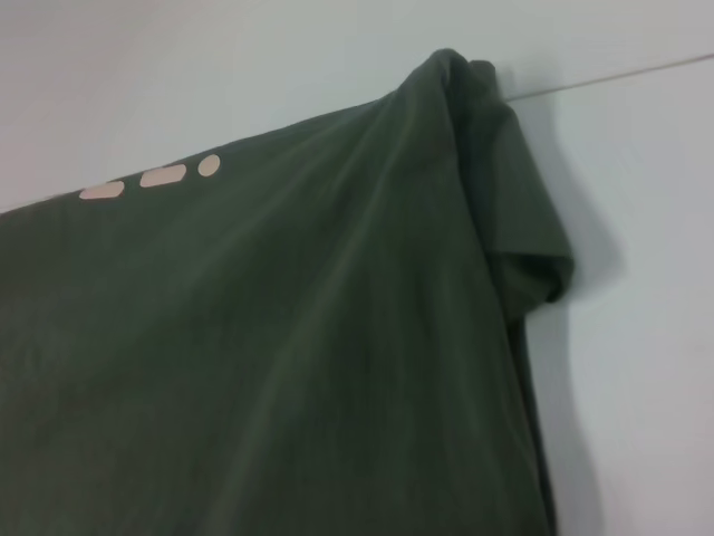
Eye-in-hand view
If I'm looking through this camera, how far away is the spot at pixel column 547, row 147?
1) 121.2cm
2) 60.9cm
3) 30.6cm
3
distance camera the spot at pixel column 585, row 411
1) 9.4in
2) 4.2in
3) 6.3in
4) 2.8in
1
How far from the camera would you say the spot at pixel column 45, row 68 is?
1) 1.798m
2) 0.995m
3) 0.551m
3
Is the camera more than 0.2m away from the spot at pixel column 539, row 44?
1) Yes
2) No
1
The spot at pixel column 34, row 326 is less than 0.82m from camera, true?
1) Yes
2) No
1
